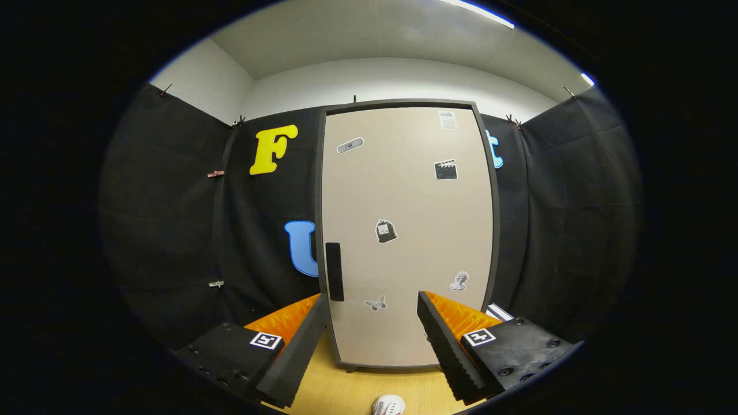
**What's the as-the-crow-flies distance from the dark vertical handle located at 334,271 to the shoe cabinet located at 403,230?
(A) 0.343 meters (B) 0.172 meters (C) 0.086 meters**
B

**Camera distance of the shoe cabinet located at 403,230?
(A) 0.354 meters (B) 0.209 meters**
A

**What's the depth of point 273,112 in this frame?
(A) 0.869 meters (B) 0.444 meters**
A

**How much deeper does point 497,104 sit in the image than point 394,295?
(A) 0.507 meters (B) 0.283 meters (C) 0.909 meters**
A

**How far is the dark vertical handle located at 334,271 from me, looking through this camera?
(A) 0.236 meters (B) 0.370 meters**
B

**I'd like to know the distance between point 394,295 and point 341,187.
(A) 0.075 meters (B) 0.279 meters (C) 0.039 meters (D) 0.144 meters**
B

**How far from the camera would you say point 221,166 is?
(A) 0.404 meters (B) 0.779 meters**
B

